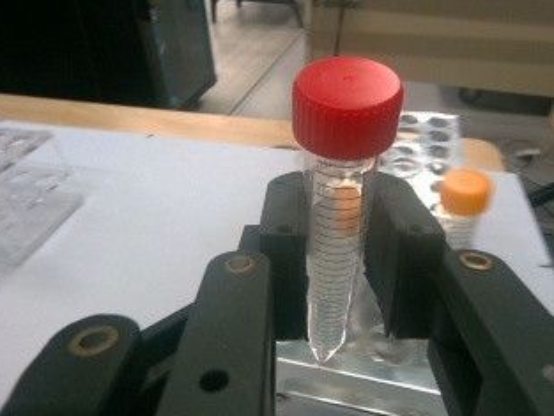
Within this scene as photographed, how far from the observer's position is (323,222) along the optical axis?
85mm

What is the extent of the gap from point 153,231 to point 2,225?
10.2cm

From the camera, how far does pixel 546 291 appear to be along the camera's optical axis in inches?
10.41

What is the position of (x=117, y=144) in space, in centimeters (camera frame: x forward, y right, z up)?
(44.6, -17.7, 7.2)

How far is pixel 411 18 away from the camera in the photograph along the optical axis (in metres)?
1.299

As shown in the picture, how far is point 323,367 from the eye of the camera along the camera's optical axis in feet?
0.507

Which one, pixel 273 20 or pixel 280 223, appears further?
pixel 273 20

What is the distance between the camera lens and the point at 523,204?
338 mm

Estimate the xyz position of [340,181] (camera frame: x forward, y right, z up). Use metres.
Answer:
(0.076, 0.013, 0.005)

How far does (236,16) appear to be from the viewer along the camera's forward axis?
351.9 centimetres

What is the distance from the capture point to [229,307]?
6.2 centimetres

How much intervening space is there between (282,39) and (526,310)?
3.185 meters

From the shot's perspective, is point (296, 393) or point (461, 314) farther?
point (296, 393)

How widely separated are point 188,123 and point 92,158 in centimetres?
13.9

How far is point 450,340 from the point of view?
0.072 metres

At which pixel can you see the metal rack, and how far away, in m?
[415,142], 0.283 m

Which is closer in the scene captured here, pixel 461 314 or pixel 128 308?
pixel 461 314

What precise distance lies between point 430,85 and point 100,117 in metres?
2.148
